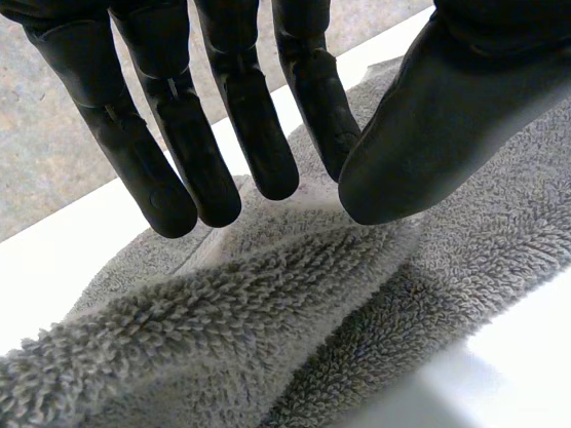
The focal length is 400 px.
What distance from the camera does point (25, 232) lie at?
60.1 centimetres

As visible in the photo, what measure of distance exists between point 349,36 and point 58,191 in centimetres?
57.1

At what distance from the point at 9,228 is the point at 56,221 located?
0.340 feet

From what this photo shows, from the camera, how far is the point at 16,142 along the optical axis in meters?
0.590

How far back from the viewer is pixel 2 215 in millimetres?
607

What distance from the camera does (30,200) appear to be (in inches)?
24.29

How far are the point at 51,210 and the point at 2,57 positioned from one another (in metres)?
0.223

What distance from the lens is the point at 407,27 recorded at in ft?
2.406

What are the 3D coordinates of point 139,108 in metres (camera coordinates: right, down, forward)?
(-0.233, -0.168, 0.647)

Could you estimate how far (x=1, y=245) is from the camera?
59.1 cm

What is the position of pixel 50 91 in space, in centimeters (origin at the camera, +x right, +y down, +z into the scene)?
(-34.2, -17.8, 59.1)

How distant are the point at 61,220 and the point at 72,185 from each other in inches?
3.22

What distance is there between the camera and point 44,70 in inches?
22.89

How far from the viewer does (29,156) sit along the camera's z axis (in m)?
0.601

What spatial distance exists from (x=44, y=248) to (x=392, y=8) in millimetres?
720

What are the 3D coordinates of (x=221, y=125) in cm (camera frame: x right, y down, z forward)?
(-10.2, -14.0, 64.7)

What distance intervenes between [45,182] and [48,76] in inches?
6.14

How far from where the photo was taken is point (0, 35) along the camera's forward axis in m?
0.551
